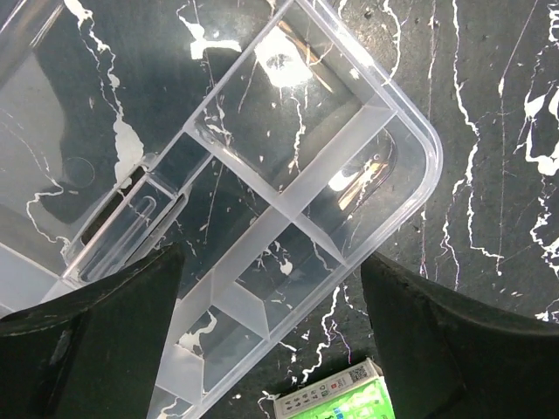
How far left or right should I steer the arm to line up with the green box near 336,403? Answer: Something like 0.033m to the right.
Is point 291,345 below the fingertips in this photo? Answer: Yes.
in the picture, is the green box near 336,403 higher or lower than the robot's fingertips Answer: In the picture, the green box near 336,403 appears lower than the robot's fingertips.
